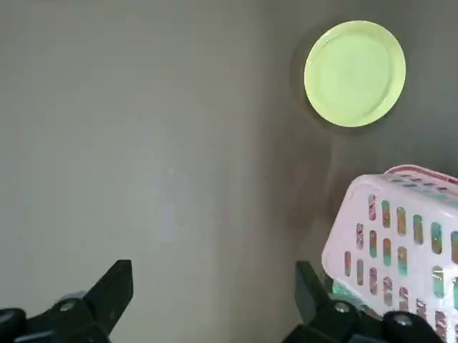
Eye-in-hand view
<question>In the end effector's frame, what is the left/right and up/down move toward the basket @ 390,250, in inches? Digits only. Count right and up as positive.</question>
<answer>+7.3, -2.1</answer>
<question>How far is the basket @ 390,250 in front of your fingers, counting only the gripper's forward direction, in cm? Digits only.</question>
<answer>15.1</answer>
